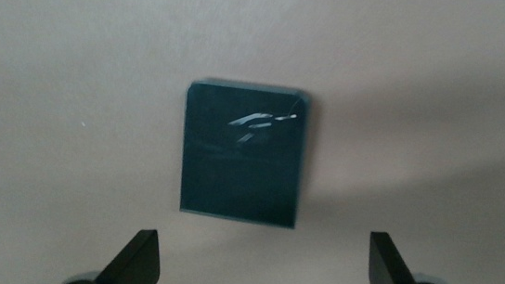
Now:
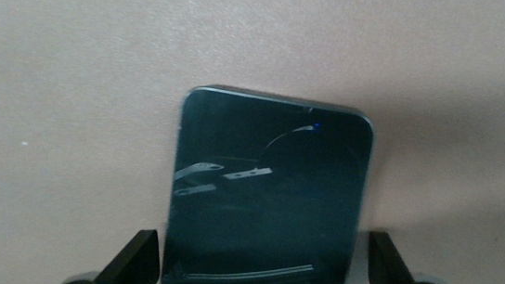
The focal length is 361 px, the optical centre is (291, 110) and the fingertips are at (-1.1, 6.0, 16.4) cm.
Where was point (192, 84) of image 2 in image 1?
[192, 79]
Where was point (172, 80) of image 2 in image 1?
[175, 76]
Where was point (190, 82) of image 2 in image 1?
[191, 76]
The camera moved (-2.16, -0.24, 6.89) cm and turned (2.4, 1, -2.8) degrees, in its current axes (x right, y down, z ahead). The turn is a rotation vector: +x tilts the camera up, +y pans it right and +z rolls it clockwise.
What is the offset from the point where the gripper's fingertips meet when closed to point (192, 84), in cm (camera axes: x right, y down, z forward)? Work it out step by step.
In image 1: (192, 79)
Lens distortion: small
With the camera's turn undone = (192, 79) rotated by (-2.4, -1, 2.8) degrees = (187, 89)
Disparity in x = 187 - 192 = -5 px, too small to triangulate
Depth ≈ 15.0 cm
Right of the camera = (x - centre x) · depth / focal length = (192 - 291) · 15.0 / 361 = -4.1 cm
Down from the camera = (y - centre y) · depth / focal length = (84 - 110) · 15.0 / 361 = -1.1 cm
From the fingertips = (right, down, depth) - fingertips = (-4.1, -1.1, 15.0) - (-1.1, 6.0, 16.4) = (-3.0, -7.1, -1.4) cm
Between the fingers? no
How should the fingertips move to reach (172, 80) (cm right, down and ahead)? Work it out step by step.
In image 1: (175, 76)
Lens distortion: small
With the camera's turn undone = (175, 76) rotated by (-2.4, -1, 2.8) degrees = (170, 85)
Disparity in y = 85 - 80 = 5 px, too small to triangulate
Depth ≈ 15.0 cm
Right of the camera = (x - centre x) · depth / focal length = (172 - 291) · 15.0 / 361 = -4.9 cm
Down from the camera = (y - centre y) · depth / focal length = (80 - 110) · 15.0 / 361 = -1.2 cm
From the fingertips = (right, down, depth) - fingertips = (-4.9, -1.2, 15.0) - (-1.1, 6.0, 16.4) = (-3.8, -7.2, -1.4) cm
Between the fingers? no
